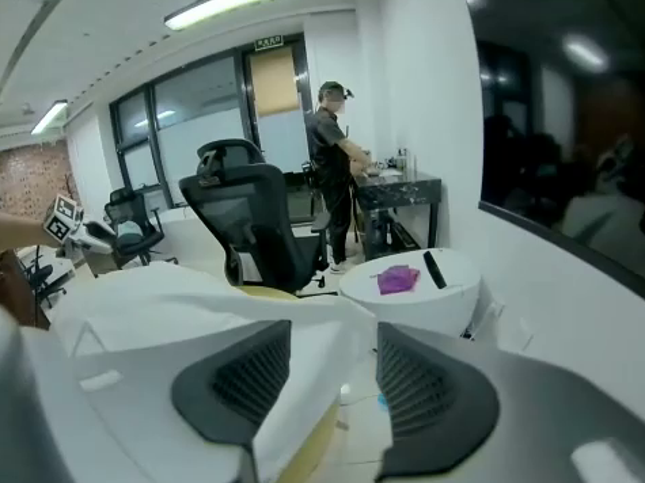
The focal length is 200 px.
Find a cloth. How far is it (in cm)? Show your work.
Location: (398, 280)
Edge pixels: (377, 282), (419, 275)
Apparent size = √((419 − 377)² + (282 − 275)²) = 43 px
Real size ≈ 19.2 cm
Depth = focal length × real size ÷ apparent size = 200 × 19.2 ÷ 43 = 89.3 cm
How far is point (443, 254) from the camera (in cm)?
98.4
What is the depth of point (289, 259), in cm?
92.7
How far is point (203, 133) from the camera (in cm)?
250.4
